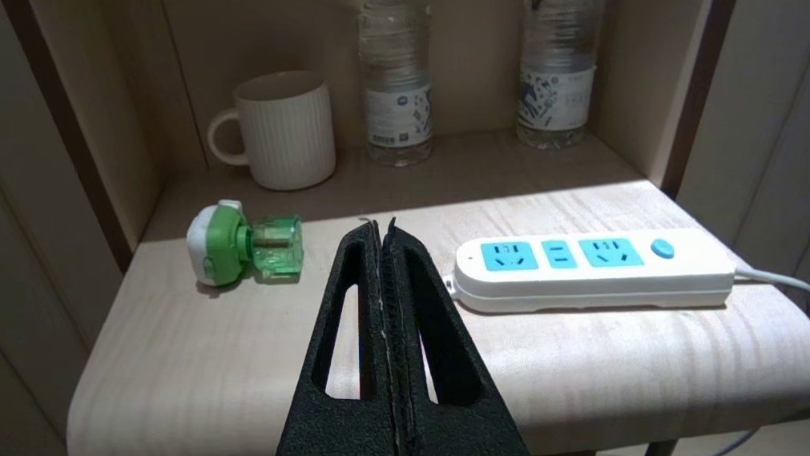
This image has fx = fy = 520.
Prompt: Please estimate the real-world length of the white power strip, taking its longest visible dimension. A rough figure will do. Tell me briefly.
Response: At full length, the white power strip measures close to 18 cm.

